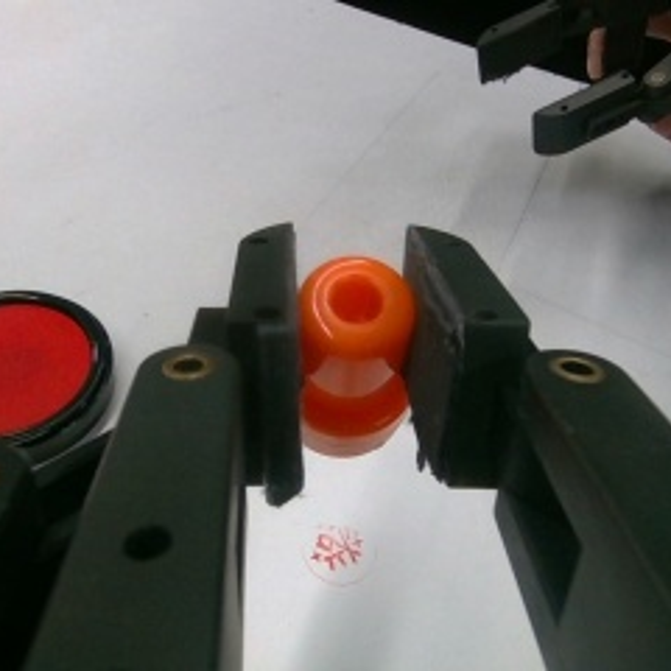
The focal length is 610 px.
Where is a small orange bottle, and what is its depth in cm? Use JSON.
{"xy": [353, 294], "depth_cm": 9.9}
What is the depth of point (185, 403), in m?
0.069
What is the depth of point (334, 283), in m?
0.097
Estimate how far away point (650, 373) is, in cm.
26.0
